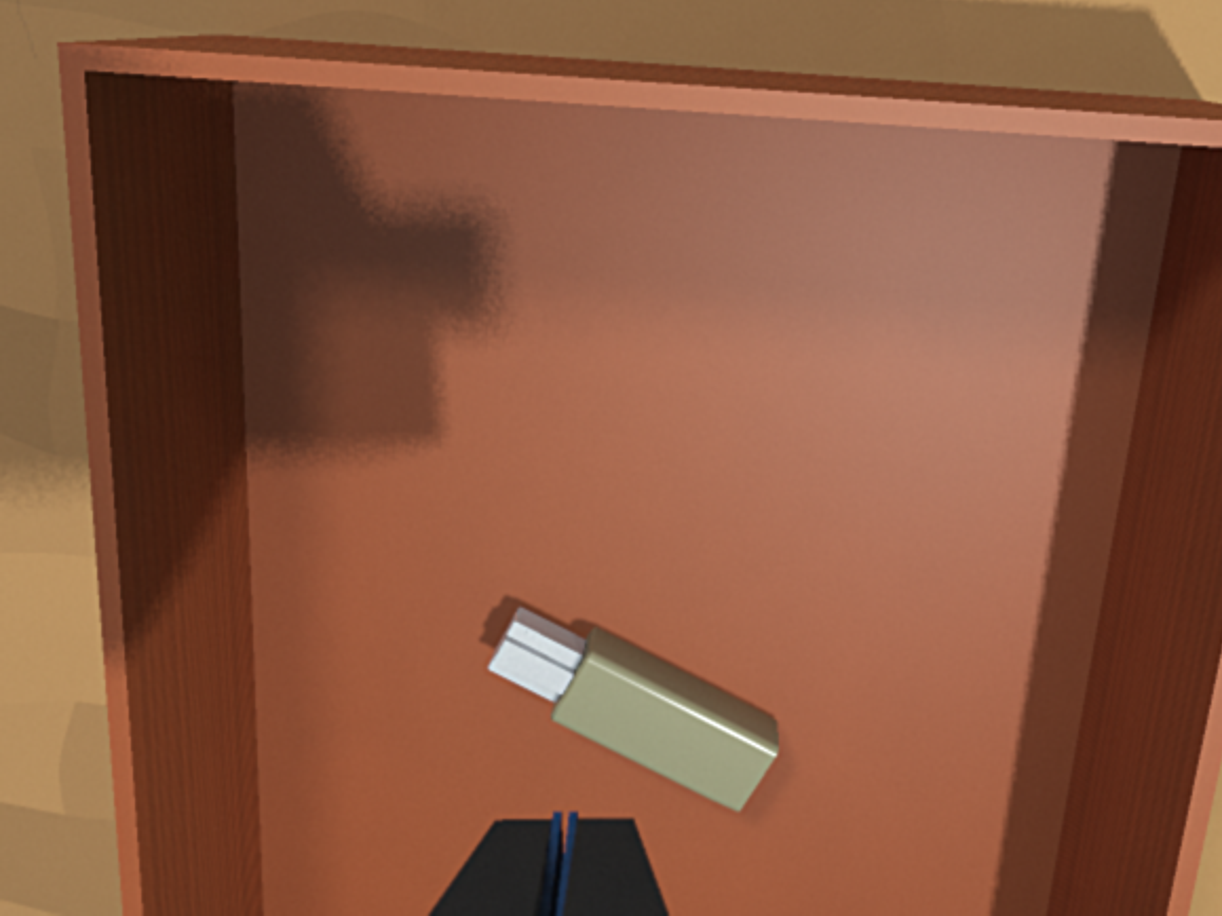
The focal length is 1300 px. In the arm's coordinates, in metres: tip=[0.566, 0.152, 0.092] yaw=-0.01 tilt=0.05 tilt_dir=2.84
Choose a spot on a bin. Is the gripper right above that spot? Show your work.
Bin: at (676, 463)
Where the gripper would land: (639, 488)
Error right in the image: about 0.007 m
Error up in the image: about 0.005 m
Image right, in the arm's axes = (cos(yaw), sin(yaw)) = (cos(-0.01), sin(-0.01)) = (1.000, -0.010)
Image up, in the arm's axes = (-sin(yaw), cos(yaw)) = (0.010, 1.000)
Move = error right * image right + error up * image up = 0.007 * (1.000, -0.010) + 0.005 * (0.010, 1.000) = (0.007, 0.005) m
Target = tip + move = (0.566, 0.152) + (0.007, 0.005) = (0.573, 0.157) m
Length of the move = sqrt(0.007^2 + 0.005^2) = 0.009 m
Lined up (within 0.02 m)? 0.009 < 0.02, so yes
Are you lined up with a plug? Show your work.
Plug: at (642, 708)
Where the gripper would land: (639, 488)
Error right in the image: about 0.000 m
Error up in the image: about -0.040 m
Image right, in the arm's axes = (cos(yaw), sin(yaw)) = (cos(-0.01), sin(-0.01)) = (1.000, -0.010)
Image up, in the arm's axes = (-sin(yaw), cos(yaw)) = (0.010, 1.000)
Move = error right * image right + error up * image up = 0.000 * (1.000, -0.010) + (-0.040) * (0.010, 1.000) = (0.000, -0.040) m
Target = tip + move = (0.566, 0.152) + (0.000, -0.040) = (0.566, 0.112) m
Length of the move = sqrt(0.000^2 + (-0.040)^2) = 0.040 m
Lined up (within 0.02 m)? 0.040 >= 0.02, so no
